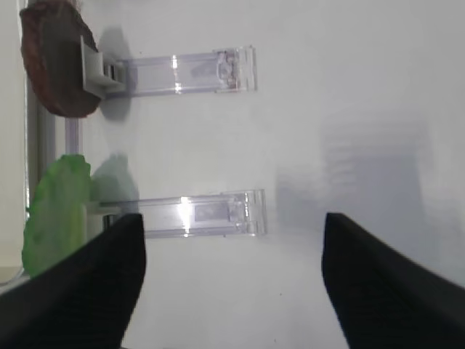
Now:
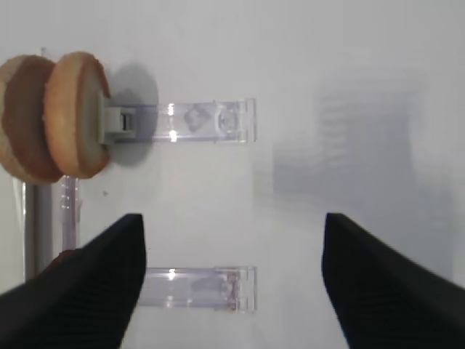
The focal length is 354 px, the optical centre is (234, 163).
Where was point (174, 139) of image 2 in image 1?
out of view
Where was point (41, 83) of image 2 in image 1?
out of view
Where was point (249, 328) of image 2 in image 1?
[249, 112]
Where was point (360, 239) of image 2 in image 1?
on the gripper
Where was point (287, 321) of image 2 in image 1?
[287, 102]
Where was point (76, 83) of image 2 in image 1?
out of view
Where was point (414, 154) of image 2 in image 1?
out of view
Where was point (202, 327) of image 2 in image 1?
[201, 116]
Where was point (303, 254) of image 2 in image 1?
[301, 32]
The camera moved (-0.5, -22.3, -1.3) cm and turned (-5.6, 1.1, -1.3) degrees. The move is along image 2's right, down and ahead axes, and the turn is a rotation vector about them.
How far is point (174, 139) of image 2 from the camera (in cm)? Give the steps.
Match in image 1: out of view, so can't triangulate
Depth ≈ 31.9 cm
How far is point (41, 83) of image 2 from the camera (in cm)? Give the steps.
Match in image 1: out of view, so can't triangulate
Depth ≈ 25.5 cm
